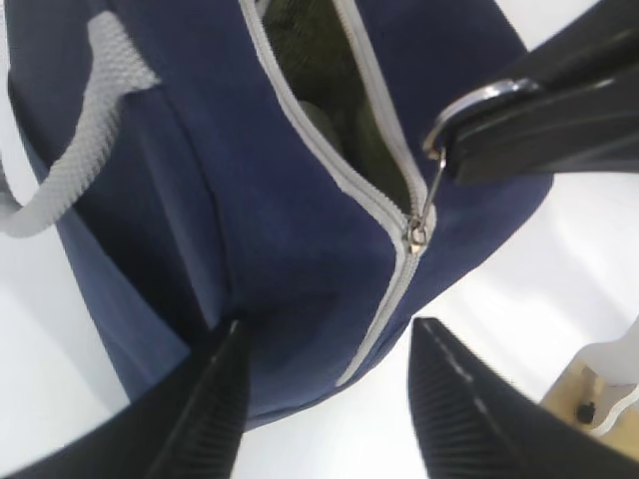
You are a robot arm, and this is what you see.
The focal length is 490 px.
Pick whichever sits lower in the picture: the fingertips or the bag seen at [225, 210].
the fingertips
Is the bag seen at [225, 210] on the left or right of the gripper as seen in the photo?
left
